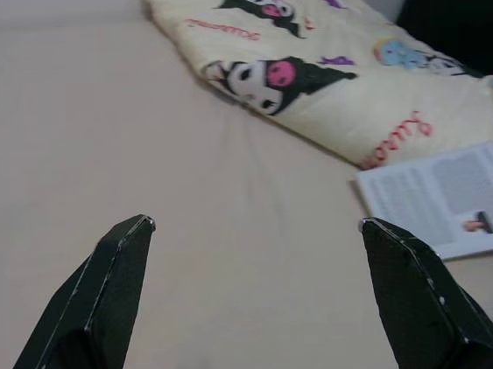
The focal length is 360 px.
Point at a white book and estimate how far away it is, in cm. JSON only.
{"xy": [453, 198], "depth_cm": 48.5}
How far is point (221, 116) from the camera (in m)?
0.603
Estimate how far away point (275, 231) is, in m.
0.457
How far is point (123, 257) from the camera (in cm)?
8.4
